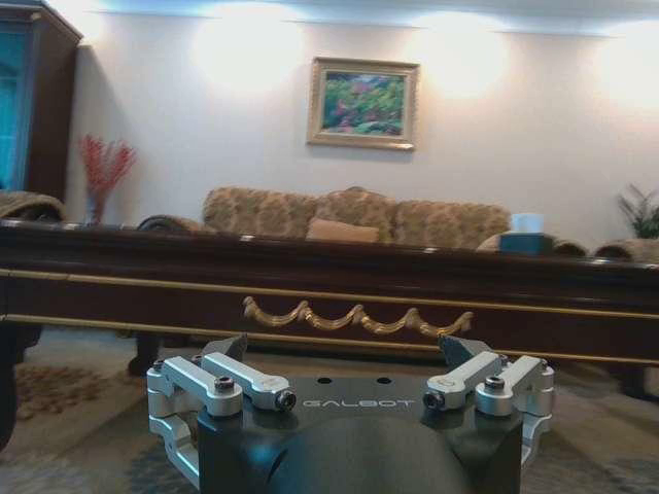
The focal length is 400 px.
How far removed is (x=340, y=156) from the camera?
119.34 inches

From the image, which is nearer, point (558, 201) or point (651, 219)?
point (651, 219)

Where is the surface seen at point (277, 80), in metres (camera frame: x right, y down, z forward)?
(-0.348, -1.296, 3.072)

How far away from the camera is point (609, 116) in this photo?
117.22 inches

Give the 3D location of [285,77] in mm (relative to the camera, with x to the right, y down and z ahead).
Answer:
(-285, -1320, 3072)

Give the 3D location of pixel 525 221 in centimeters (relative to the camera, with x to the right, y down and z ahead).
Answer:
(61.1, -8.6, 121.0)

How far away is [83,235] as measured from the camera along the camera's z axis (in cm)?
80.4

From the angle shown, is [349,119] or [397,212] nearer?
[397,212]

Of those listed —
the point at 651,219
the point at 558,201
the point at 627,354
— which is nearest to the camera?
the point at 627,354

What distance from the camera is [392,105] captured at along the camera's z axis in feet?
9.919

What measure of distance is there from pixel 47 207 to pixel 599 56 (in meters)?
3.720

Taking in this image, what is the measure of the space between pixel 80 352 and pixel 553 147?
3.278m

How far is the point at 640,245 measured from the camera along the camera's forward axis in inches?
66.51

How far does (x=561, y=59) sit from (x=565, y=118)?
0.463m

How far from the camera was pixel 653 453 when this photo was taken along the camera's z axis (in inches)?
44.55

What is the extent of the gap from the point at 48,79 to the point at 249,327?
9.898 ft

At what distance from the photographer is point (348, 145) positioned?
303.1cm

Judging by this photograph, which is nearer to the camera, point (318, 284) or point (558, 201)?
point (318, 284)

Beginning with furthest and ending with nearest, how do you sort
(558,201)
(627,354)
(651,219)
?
(558,201)
(651,219)
(627,354)

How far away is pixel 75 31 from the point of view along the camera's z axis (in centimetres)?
302.2

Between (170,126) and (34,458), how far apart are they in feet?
8.727

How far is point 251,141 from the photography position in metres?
3.052

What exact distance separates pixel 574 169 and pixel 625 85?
751 mm
